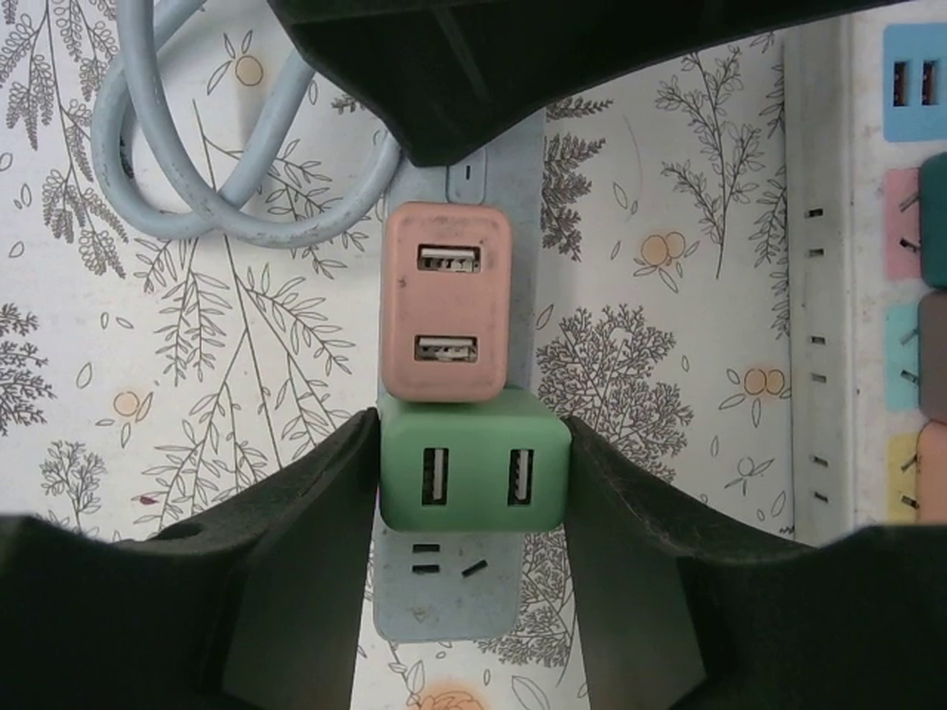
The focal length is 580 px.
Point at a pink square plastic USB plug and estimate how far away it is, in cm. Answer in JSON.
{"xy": [449, 252], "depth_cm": 11.5}
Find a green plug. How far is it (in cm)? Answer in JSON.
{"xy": [481, 466], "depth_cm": 11.9}
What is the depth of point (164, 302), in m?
0.18
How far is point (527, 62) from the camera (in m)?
0.11
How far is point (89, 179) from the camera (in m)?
0.17
